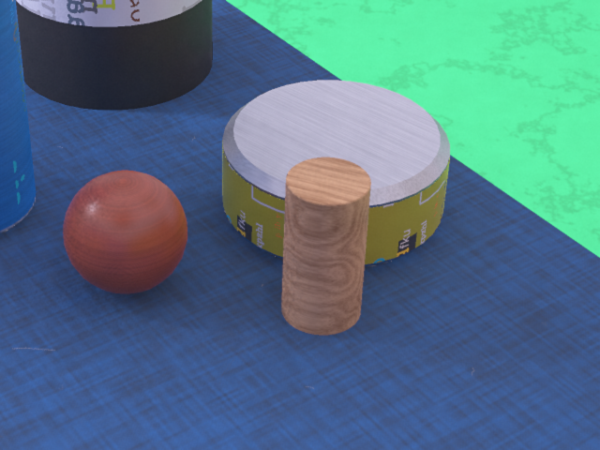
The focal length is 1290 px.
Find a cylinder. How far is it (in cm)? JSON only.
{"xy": [324, 245], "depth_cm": 41.5}
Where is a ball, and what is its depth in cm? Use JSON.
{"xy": [125, 232], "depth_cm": 42.5}
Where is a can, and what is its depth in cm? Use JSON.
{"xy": [346, 132], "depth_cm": 47.7}
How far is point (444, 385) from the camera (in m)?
0.420
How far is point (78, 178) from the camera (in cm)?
50.9
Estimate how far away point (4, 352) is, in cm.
42.6
